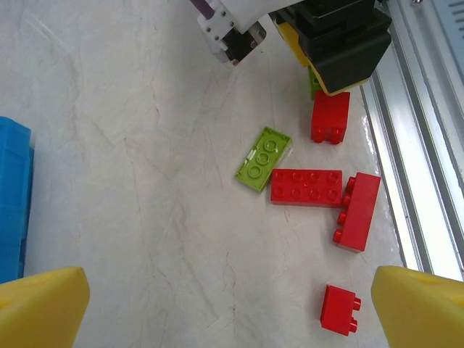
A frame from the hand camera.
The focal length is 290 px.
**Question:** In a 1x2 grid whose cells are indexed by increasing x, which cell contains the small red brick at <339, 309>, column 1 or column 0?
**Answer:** Column 1.

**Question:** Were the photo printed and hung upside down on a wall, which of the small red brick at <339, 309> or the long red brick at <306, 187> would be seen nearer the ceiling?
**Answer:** The small red brick.

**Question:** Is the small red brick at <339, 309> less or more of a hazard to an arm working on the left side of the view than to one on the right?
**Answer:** Less.

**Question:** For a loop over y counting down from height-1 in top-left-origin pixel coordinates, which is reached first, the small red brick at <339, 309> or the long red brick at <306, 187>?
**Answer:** The small red brick.

